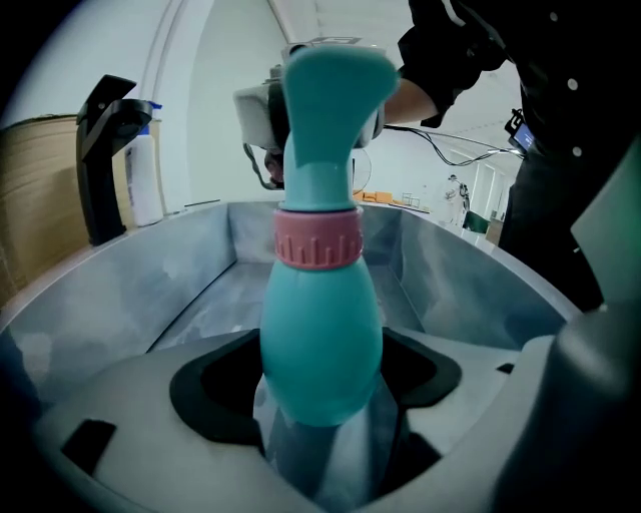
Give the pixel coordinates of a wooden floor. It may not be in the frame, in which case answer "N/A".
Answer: N/A
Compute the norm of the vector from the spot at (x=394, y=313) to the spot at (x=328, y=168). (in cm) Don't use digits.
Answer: Twenty-two centimetres.
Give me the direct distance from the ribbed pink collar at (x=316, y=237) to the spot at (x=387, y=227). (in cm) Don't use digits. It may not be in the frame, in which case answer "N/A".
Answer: Twenty-seven centimetres.
